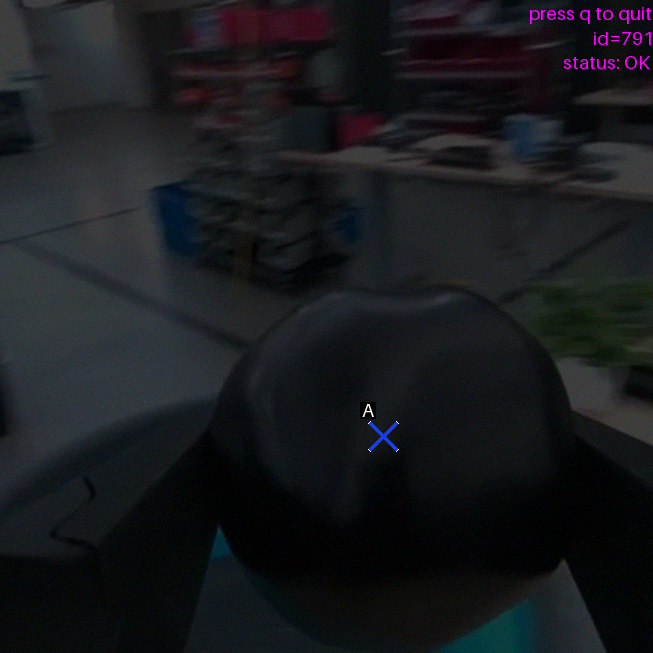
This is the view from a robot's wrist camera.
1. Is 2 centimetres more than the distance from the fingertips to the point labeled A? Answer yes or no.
no
